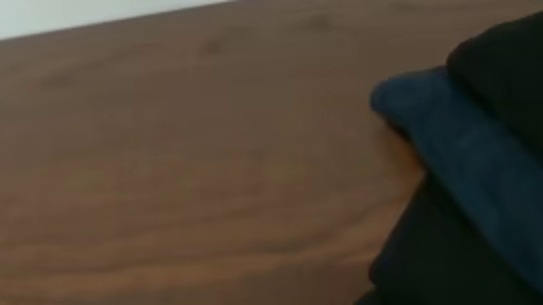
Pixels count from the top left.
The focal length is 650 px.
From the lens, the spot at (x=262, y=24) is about 21.8 inches away.
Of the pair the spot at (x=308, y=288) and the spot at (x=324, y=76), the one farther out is the spot at (x=324, y=76).
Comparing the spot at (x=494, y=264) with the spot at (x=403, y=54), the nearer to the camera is the spot at (x=494, y=264).
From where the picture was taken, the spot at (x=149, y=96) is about 18.9 inches away.
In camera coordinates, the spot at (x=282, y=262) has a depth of 13.2 inches.
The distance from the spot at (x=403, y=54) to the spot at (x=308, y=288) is 9.2 inches.
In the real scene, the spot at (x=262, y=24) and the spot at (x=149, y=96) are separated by 5.2 inches, point to point.
